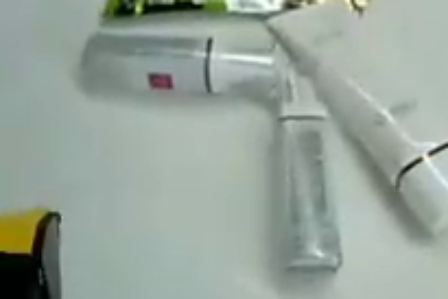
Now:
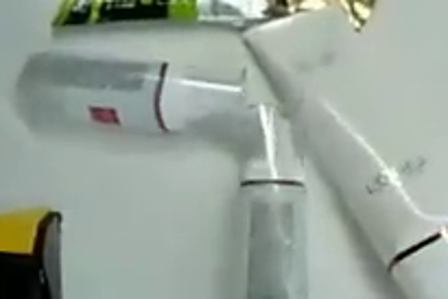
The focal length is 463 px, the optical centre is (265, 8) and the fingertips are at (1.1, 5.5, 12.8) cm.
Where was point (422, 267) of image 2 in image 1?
[420, 180]
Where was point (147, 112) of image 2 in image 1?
[198, 76]
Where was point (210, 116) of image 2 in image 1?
[247, 80]
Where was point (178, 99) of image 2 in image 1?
[221, 67]
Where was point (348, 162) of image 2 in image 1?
[358, 107]
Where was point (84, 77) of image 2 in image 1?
[142, 50]
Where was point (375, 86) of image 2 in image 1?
[375, 57]
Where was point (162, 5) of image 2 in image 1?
[196, 0]
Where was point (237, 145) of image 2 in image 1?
[268, 103]
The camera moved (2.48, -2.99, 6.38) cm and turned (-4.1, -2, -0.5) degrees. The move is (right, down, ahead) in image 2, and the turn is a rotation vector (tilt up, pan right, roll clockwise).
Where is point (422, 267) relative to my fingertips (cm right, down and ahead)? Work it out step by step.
Same point in image 1: (420, 180)
Lens distortion: too large to triangulate
Depth ≈ 15.1 cm
Right of the camera ≈ 6.1 cm
Down from the camera ≈ 10.0 cm
From the fingertips = (right, down, depth) - fingertips = (6.1, 10.0, 15.1) - (1.1, 5.5, 12.8) = (5.0, 4.5, 2.3) cm
Would the fingertips close on that exact spot? no
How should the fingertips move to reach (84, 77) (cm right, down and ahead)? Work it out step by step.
Same point in image 1: (142, 50)
Lens distortion: too large to triangulate
Depth ≈ 21.8 cm
Right of the camera ≈ -9.1 cm
Down from the camera ≈ 3.5 cm
From the fingertips = (right, down, depth) - fingertips = (-9.1, 3.5, 21.8) - (1.1, 5.5, 12.8) = (-10.2, -2.0, 9.0) cm
Would the fingertips close on that exact spot? no
